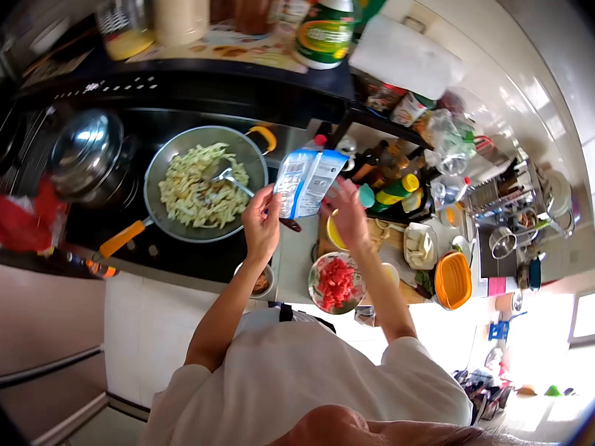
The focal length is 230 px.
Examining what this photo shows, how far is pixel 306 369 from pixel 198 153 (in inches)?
25.07

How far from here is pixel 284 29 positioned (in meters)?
0.314

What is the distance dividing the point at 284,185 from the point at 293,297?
1.456 ft

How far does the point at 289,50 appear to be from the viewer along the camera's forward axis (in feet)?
0.956

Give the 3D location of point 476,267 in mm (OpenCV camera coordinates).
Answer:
(994, 252, 960)

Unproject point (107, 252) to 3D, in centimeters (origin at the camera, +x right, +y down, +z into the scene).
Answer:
(-45.8, 7.6, 40.6)

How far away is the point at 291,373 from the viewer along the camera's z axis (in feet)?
0.875

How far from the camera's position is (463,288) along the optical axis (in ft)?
2.746

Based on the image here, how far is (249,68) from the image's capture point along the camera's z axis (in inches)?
10.31

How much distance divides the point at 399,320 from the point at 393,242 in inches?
18.33

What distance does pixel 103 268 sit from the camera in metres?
1.030

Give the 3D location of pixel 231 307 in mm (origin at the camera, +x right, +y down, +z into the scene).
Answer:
(-115, 150, 371)

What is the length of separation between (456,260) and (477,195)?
1.240 ft

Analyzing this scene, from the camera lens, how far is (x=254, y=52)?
0.903 feet

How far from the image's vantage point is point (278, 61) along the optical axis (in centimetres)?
27.6

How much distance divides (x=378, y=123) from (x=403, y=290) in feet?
2.070

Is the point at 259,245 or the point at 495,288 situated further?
the point at 495,288

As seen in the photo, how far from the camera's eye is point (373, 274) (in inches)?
17.57

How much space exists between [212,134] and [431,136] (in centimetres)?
66.2
